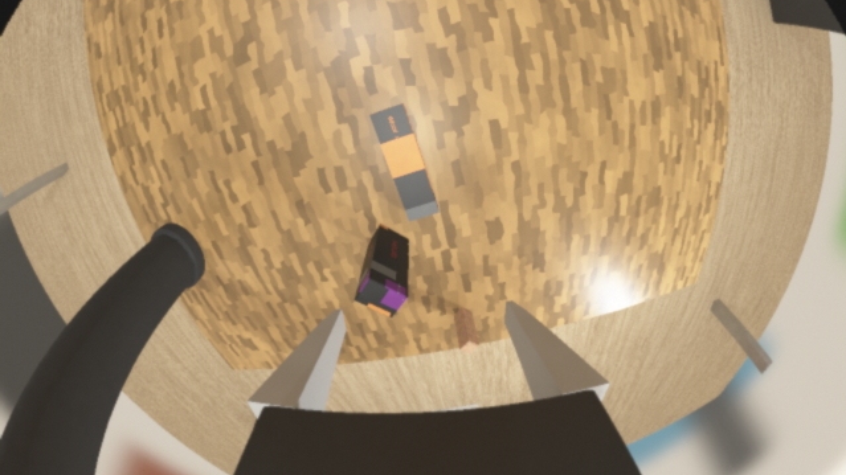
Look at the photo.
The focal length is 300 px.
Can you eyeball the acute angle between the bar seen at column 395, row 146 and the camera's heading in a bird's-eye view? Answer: 14°
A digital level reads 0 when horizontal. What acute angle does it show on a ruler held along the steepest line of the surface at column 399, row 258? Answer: 90°
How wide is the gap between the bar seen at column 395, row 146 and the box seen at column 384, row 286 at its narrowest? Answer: 23 mm
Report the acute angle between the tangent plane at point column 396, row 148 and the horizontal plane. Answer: 0°
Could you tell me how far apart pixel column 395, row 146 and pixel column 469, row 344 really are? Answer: 212 mm
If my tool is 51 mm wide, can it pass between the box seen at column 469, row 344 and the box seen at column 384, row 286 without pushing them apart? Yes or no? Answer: yes
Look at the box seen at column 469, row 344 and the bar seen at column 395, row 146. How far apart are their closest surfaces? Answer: 132 mm
